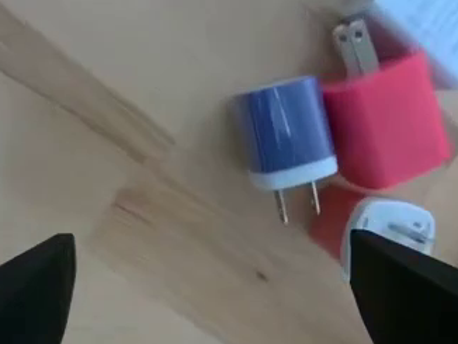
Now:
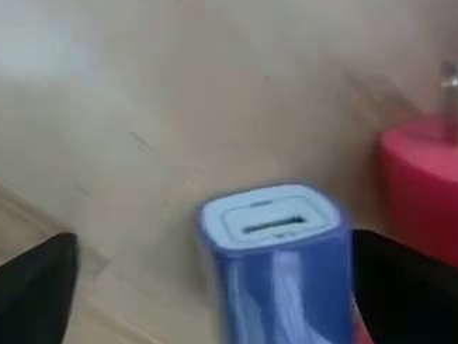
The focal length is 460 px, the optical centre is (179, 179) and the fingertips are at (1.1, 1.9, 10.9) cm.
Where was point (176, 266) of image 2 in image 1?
[219, 140]
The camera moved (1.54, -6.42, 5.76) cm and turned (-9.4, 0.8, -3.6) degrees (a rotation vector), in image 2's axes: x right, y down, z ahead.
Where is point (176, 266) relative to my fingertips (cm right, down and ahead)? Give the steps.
Same point in image 1: (219, 140)
Lens distortion: small
With the camera's turn undone = (219, 140) rotated by (9.4, -0.8, 3.6) degrees = (218, 65)
Shift in y = 65 − 266 = -201 px
Pixels from centre = 65 − 179 = -114 px
Depth = (focal length × move down − pixels from centre × move ahead) / shift = (460 × (-6.42) − (-114) × 5.76) / (-201) = (-2953.2 − (-656.64)) / (-201) = -2296.56 / (-201) = 11.4 cm
Right of the camera = (x − centre x) × depth / focal length = (176 − 179) × 11.4 / 460 = -0.1 cm
Down from the camera = (y − centre y) × depth / focal length = (266 − 179) × 11.4 / 460 = 2.2 cm
From the fingertips = (right, down, depth) − fingertips = (-0.1, 2.2, 11.4) − (1.1, 1.9, 10.9) = (-1.2, 0.3, 0.5) cm
Between the fingers? yes
